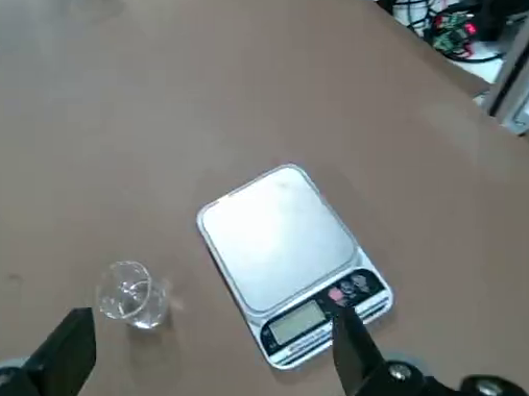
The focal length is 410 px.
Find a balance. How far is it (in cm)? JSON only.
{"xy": [292, 264], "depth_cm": 43.4}
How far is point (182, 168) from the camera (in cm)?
56.8
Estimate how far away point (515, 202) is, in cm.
47.3
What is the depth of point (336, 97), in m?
0.597
